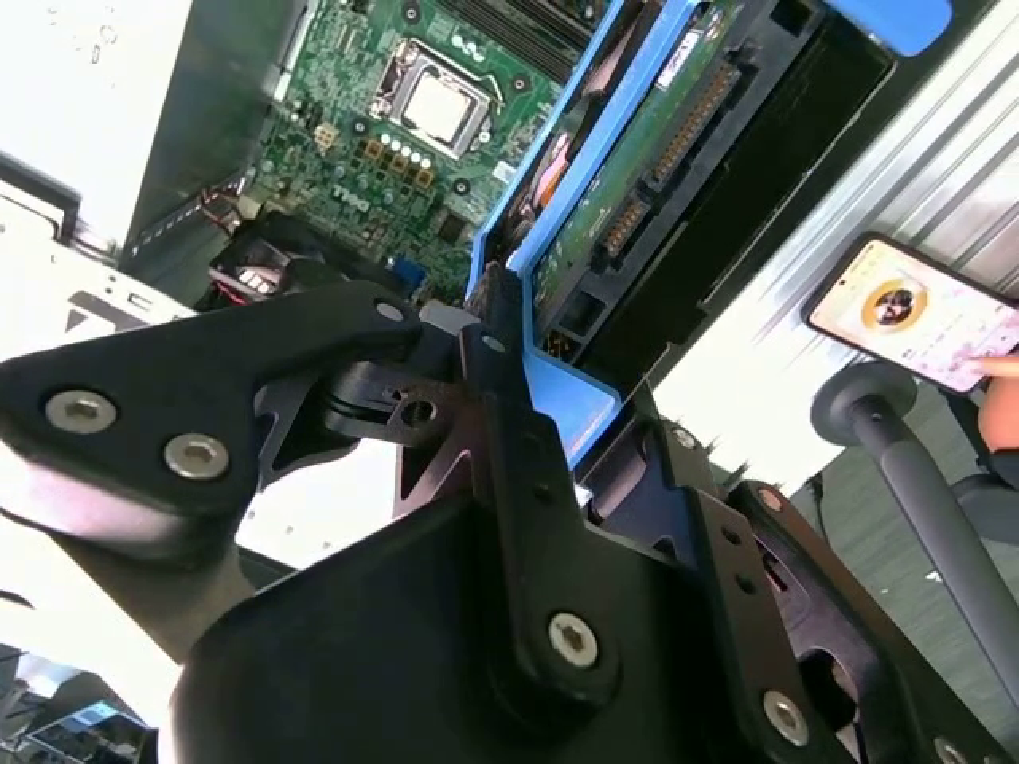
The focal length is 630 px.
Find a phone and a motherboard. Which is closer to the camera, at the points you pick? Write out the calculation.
Phone: at (894, 303), depth ≈ 45.4 cm
Motherboard: at (408, 118), depth ≈ 39.4 cm
Comparison: 39.4 < 45.4
Closer to the camera: motherboard
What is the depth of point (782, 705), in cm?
7.2
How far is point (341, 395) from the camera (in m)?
0.106
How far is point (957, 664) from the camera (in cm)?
203.2
